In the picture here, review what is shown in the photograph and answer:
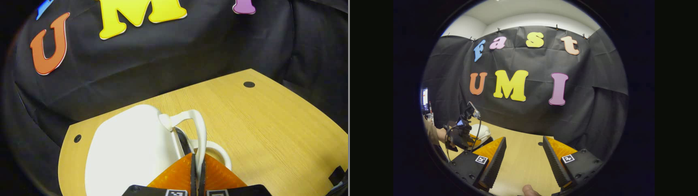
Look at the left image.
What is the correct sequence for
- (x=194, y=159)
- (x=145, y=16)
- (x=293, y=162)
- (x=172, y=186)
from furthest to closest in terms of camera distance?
1. (x=145, y=16)
2. (x=293, y=162)
3. (x=194, y=159)
4. (x=172, y=186)

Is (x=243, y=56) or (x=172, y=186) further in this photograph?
(x=243, y=56)

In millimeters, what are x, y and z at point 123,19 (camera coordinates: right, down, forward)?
(-206, -320, 364)

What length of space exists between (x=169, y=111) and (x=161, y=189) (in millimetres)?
424

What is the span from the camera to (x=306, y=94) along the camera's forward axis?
434 millimetres

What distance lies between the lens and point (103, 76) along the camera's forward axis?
1.542 feet

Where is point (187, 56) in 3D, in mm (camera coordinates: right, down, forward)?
(50, -192, 494)

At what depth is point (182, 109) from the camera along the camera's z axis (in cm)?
48.4

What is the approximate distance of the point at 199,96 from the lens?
0.530m

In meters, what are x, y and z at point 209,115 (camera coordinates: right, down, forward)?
(0.122, 0.070, 0.426)

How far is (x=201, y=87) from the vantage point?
572mm

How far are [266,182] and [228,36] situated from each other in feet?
2.007

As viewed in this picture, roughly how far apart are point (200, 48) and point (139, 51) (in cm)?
24.3

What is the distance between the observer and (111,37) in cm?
39.3

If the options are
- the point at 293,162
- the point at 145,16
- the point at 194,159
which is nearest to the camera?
the point at 194,159

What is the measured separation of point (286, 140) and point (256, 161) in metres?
0.130

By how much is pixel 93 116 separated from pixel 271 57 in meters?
1.020

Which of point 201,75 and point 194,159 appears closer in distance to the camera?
point 194,159

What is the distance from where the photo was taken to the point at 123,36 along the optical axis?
0.402 metres

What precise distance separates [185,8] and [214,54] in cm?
25.3

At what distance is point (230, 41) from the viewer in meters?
0.476

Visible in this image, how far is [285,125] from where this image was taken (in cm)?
29.4

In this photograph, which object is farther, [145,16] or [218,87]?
[218,87]
